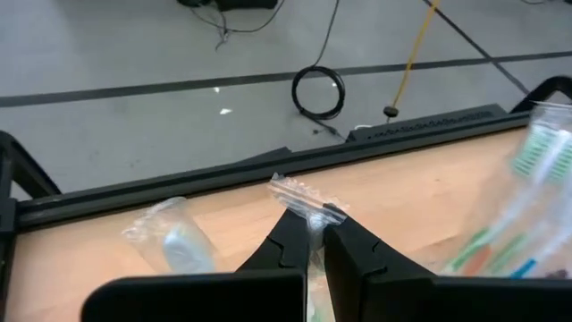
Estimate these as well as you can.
Q1. Ranking the spot at pixel (298,145) and the wrapped toothbrush near (304,201) by distance from the camera, which comes out farther? Format: JSON
A1. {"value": "spot at pixel (298,145)"}

Q2. Depth check: is the spot at pixel (319,245) in front of the spot at pixel (94,274) from the camera's point of view? Format: JSON
A2. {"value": true}

Q3. From this vantage point, how far off is the spot at pixel (64,55) in meters? A rough figure will do. Format: JSON
A3. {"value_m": 1.6}

Q4. From the camera, how far is the spot at pixel (262,38) in meters? A rough figure will do. Format: JSON
A4. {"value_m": 2.0}

Q5. How far away does the spot at pixel (233,87) sit from the point where this was shot in meters? A rough figure will do. Format: JSON
A5. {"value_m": 1.6}

Q6. Does the gap between the lens and the spot at pixel (356,114) exceed 0.8 metres? Format: JSON
A6. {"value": true}

Q7. Please compute the straight-line distance between the wrapped toothbrush near (304,201) and the spot at pixel (262,38). (in meters) A rough figure will do. Format: JSON
A7. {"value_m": 2.1}

